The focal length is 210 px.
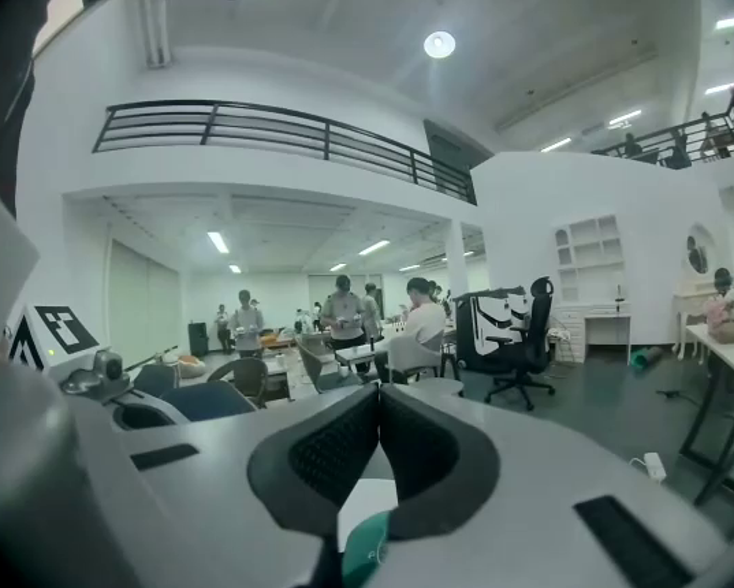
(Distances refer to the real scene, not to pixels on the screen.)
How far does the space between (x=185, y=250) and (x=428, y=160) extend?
19.014 feet

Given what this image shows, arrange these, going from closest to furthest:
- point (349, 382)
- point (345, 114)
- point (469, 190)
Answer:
point (349, 382), point (345, 114), point (469, 190)

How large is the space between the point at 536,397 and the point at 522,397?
14.5 cm

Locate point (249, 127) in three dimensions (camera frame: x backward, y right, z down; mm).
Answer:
(-2019, -1558, -2121)

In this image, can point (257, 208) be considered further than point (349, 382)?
Yes

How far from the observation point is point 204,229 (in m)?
3.136

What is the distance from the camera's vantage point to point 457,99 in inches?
151.68

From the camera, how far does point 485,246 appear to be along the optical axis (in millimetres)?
3754

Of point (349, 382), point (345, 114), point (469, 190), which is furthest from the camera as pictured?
point (469, 190)

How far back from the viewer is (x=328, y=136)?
98.40 inches

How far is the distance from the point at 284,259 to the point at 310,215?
2736 millimetres

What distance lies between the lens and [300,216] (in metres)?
3.319

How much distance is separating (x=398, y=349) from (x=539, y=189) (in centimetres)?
361.5

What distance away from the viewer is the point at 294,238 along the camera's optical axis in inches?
167.68

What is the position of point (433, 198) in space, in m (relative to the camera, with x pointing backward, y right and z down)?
(-3.152, 1.120, -1.594)

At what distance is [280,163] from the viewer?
2.083 m

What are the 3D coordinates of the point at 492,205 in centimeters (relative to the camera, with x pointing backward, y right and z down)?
(-349.0, 250.2, -174.4)

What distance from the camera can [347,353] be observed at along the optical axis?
251.5 centimetres

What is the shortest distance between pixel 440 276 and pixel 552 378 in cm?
620.1

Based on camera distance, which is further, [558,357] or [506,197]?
[506,197]

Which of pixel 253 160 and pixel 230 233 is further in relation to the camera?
pixel 230 233

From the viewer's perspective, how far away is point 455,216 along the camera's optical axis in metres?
3.400

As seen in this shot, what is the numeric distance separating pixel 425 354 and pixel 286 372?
1473mm
